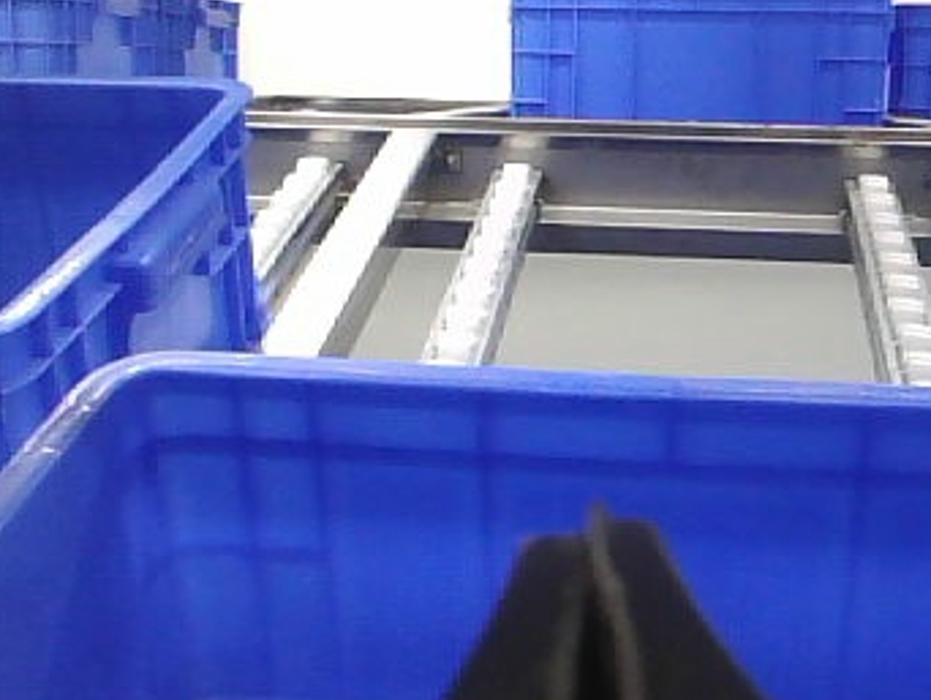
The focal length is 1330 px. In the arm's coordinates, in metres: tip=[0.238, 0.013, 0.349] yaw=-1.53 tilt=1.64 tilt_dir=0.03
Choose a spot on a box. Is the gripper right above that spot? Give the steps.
Box: at (926, 570)
Going straight down, the gripper lands: below the picture
Offset right in the picture ~ 0.115 m
Offset up in the picture ~ 0.332 m
Picture right, in the arm's axes = (cos(yaw), sin(yaw)) = (cos(-1.53), sin(-1.53)) = (0.041, -0.999)
Picture up, in the arm's axes = (-sin(yaw), cos(yaw)) = (0.999, 0.041)
Move = offset right * picture right + offset up * picture up = 0.115 * (0.041, -0.999) + 0.332 * (0.999, 0.041) = (0.336, -0.101) m
Target = tip + move = (0.238, 0.013) + (0.336, -0.101) = (0.574, -0.088) m
Distance to move = sqrt(0.336**2 + (-0.101)**2) = 0.351 m
Lined up (within 0.02 m)? 0.351 >= 0.02, so no
